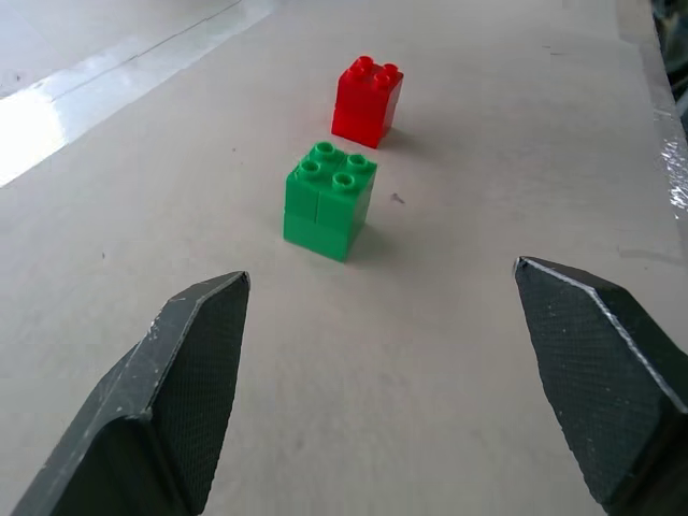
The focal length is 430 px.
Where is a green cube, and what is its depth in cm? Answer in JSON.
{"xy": [328, 200], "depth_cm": 17.6}
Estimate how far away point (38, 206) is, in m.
0.20
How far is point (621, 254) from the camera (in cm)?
22.3
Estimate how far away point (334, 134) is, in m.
0.26
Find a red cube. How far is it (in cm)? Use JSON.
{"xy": [368, 99], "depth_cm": 23.6}
